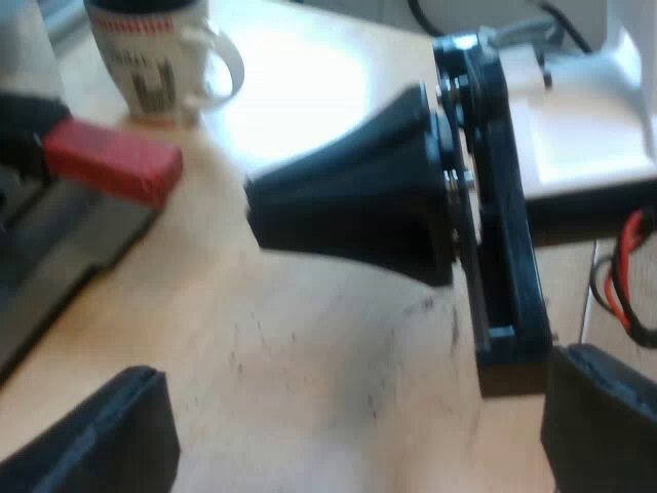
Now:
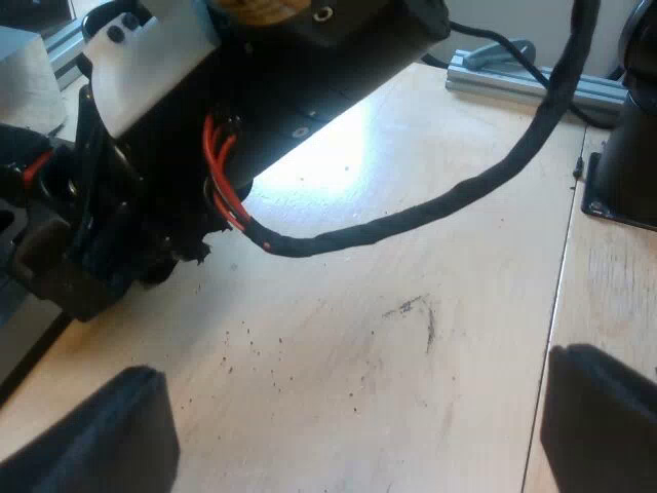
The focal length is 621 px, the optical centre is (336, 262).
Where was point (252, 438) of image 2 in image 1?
[264, 442]
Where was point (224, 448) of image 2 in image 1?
[234, 453]
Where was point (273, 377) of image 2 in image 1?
[287, 376]
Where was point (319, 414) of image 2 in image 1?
[337, 418]
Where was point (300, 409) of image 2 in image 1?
[316, 412]
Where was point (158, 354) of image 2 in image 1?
[162, 347]
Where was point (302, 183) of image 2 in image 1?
hidden
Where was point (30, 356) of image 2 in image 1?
[22, 346]
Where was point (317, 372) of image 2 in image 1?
[334, 371]
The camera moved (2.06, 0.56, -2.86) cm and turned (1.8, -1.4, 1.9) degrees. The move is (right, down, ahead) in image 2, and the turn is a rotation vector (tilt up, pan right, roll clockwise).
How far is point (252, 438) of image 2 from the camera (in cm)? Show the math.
In image 1: (264, 442)
Lens distortion: small
Without the rotation = (264, 442) rotated by (-1.8, 1.4, -1.9) degrees = (285, 465)
Shift in x = 285 - 252 = 33 px
Pixels from centre = 285 - 336 = -51 px
Depth = (focal length × move right - pixels from centre × move ahead) / shift = (621 × 2.06 - (-51) × (-2.86)) / 33 = (1279.26 - 145.86) / 33 = 1133.4 / 33 = 34.3 cm
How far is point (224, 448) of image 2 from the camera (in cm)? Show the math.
In image 1: (234, 453)
Lens distortion: small
Without the rotation = (234, 453) rotated by (-1.8, 1.4, -1.9) degrees = (255, 477)
Shift in x = 255 - 224 = 31 px
Pixels from centre = 255 - 336 = -81 px
Depth = (focal length × move right - pixels from centre × move ahead) / shift = (621 × 2.06 - (-81) × (-2.86)) / 31 = (1279.26 - 231.66) / 31 = 1047.6 / 31 = 33.8 cm
